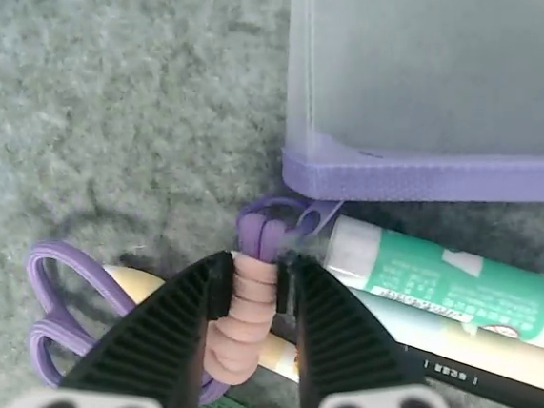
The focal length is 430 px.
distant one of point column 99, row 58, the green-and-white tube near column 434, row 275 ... point column 99, row 58
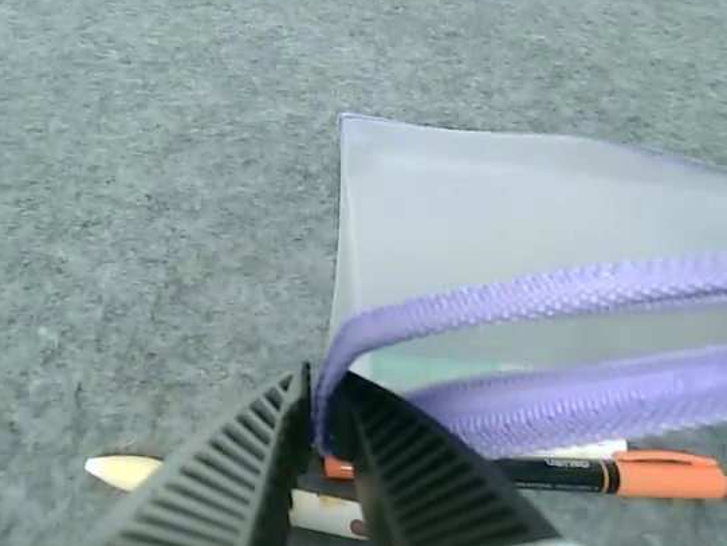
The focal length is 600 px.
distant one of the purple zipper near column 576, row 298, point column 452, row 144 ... point column 452, row 144
